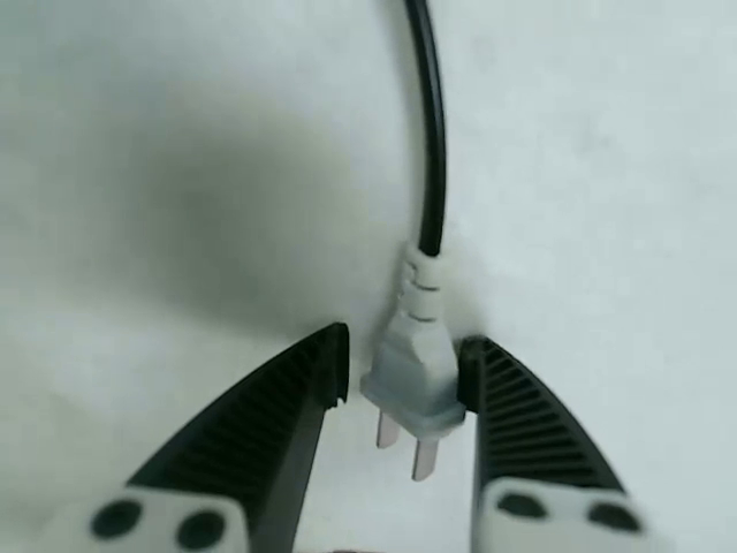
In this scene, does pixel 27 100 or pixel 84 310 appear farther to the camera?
pixel 84 310

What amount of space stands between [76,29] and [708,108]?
4.50 inches

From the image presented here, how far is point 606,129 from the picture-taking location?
9.6 centimetres

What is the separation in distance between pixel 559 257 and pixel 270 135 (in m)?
0.067

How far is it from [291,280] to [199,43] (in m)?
0.053

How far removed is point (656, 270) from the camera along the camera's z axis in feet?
0.382

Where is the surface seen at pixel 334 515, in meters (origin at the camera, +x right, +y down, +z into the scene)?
(-0.016, 0.084, 0.183)

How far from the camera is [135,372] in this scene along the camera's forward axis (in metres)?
0.141

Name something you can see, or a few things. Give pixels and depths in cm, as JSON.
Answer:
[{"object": "white worktop", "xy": [598, 173], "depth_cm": 10.2}, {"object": "grey two-prong plug", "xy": [416, 386], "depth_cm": 12.3}]

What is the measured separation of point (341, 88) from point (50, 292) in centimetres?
8.9

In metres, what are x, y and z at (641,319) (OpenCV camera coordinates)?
(0.063, 0.010, 0.125)

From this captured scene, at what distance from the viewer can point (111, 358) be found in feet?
0.456

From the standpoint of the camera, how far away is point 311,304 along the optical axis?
12.7 centimetres

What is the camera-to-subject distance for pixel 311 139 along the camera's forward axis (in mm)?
101

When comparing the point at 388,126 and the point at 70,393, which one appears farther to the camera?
the point at 70,393

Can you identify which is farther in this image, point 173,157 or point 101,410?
point 101,410

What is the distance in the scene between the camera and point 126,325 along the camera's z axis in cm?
13.2

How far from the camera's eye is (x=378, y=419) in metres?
0.155
